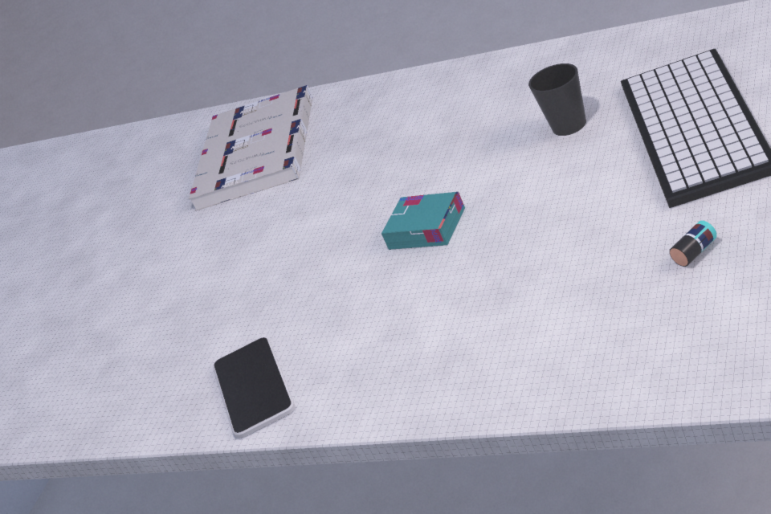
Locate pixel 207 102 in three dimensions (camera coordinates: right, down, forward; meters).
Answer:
(-0.542, -0.471, 3.885)

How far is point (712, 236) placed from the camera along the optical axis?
1.377 metres

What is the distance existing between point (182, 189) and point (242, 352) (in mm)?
488

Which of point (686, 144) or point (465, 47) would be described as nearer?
point (686, 144)

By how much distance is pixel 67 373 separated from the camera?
166.4cm

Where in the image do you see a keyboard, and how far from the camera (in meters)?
(696, 128), 1.543 meters

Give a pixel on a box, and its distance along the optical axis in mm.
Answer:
(423, 221), 1584 mm

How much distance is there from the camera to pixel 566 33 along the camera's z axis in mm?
3383

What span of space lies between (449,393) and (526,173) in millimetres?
393

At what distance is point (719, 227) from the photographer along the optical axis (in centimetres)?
140.7

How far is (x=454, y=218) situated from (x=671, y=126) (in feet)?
0.948

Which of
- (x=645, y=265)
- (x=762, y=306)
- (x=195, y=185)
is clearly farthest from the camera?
(x=195, y=185)

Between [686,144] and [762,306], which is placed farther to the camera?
[686,144]

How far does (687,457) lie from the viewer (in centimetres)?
207.5

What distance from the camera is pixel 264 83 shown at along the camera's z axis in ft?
12.605

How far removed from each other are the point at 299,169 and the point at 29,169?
2.032 ft

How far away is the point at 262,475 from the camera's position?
242.8 cm

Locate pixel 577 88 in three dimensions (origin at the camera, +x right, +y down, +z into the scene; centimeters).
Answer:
(24.6, -21.6, 163.7)

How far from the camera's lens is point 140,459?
1.469m
